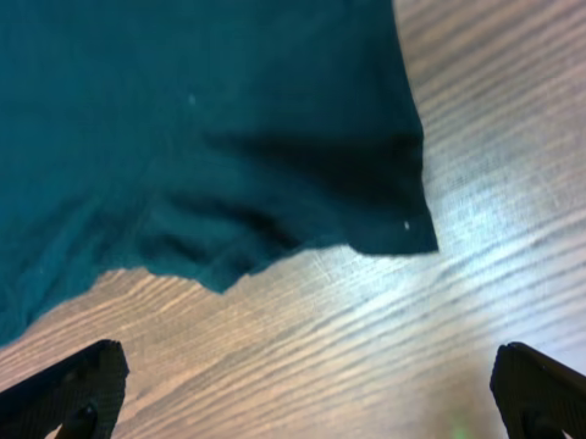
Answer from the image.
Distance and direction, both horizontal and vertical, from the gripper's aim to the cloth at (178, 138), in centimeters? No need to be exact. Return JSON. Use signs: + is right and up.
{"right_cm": -6, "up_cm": 3}
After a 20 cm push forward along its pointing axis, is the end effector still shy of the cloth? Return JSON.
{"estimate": false}
